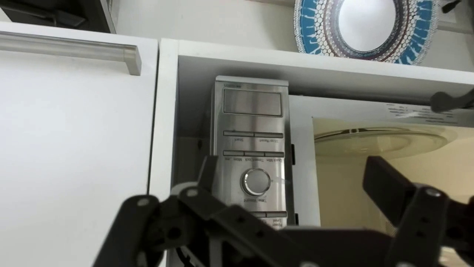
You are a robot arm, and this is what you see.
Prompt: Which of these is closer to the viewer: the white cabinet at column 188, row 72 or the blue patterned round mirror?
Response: the white cabinet

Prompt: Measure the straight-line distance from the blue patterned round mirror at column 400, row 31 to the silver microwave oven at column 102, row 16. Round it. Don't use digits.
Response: seventy-five centimetres

